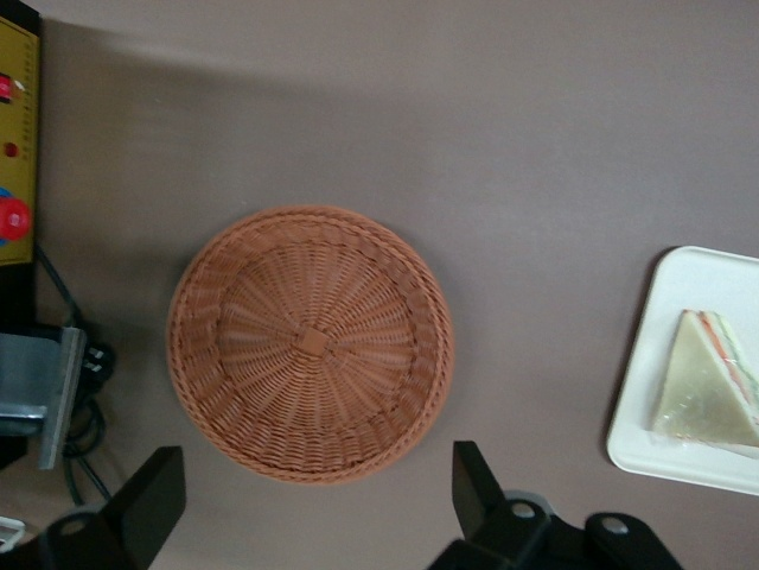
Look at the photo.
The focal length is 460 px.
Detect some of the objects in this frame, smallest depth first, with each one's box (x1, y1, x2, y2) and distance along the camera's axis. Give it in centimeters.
1. yellow control box: [0, 14, 40, 266]; 44.3 cm
2. wrapped triangle sandwich: [652, 310, 759, 446]; 47.7 cm
3. white rectangular plate: [607, 247, 759, 495]; 50.2 cm
4. brown wicker basket: [167, 207, 453, 483]; 50.5 cm

